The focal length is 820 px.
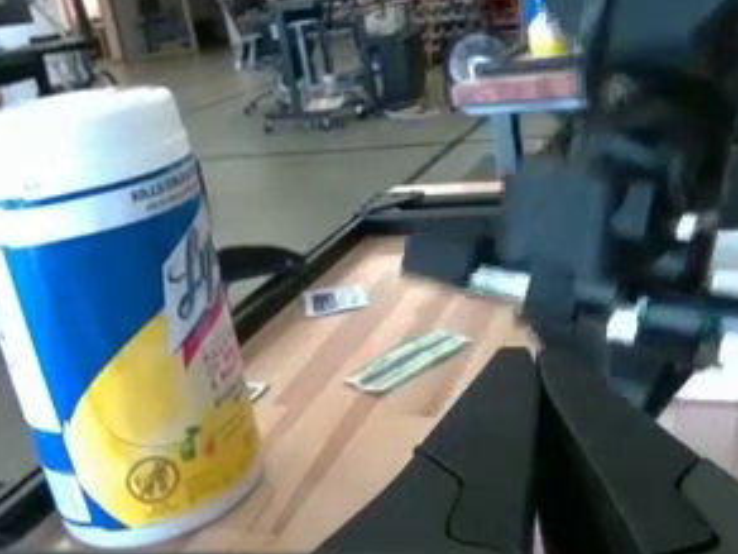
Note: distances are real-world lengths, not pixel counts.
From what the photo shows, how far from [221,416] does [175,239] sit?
0.308 ft

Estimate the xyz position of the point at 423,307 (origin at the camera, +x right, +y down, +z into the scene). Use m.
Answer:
(0.044, 0.023, 0.637)

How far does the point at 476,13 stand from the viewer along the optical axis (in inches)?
189.49

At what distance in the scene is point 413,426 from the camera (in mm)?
477

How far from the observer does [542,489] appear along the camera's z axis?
87mm

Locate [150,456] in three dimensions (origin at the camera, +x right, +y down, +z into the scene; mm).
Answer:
(-100, 83, 398)

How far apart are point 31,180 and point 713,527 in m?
0.33

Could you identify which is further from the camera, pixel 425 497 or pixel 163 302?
pixel 163 302

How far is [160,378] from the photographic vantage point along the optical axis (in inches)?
15.40

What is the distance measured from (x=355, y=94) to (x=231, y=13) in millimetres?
908

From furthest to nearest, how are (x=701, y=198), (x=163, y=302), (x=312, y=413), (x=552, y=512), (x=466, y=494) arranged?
(x=312, y=413) > (x=163, y=302) > (x=701, y=198) > (x=552, y=512) > (x=466, y=494)

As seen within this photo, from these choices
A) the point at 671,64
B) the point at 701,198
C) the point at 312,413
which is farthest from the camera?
the point at 312,413

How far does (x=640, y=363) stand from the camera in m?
0.29

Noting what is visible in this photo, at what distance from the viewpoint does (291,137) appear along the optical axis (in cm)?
491.5

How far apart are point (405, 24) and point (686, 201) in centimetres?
477.5

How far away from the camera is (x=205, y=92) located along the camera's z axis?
5121 mm

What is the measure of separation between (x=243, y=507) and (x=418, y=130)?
416.9 cm

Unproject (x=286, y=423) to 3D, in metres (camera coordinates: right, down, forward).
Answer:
(-0.047, 0.088, 0.506)

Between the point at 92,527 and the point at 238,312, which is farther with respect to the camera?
the point at 238,312

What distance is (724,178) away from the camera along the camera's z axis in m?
0.30

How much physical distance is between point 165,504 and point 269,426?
113 millimetres

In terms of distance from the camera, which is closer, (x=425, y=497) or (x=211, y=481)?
(x=425, y=497)

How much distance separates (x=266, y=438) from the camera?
495 millimetres
